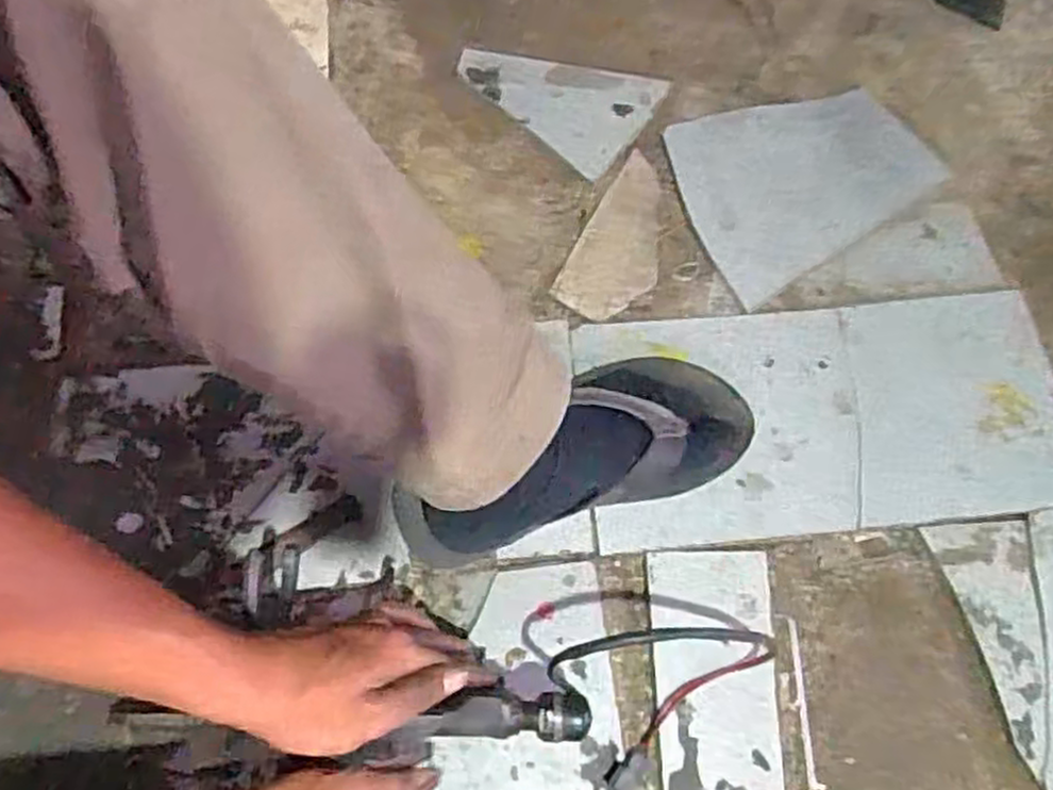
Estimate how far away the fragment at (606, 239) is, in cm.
71.1
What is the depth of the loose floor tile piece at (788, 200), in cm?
72.5
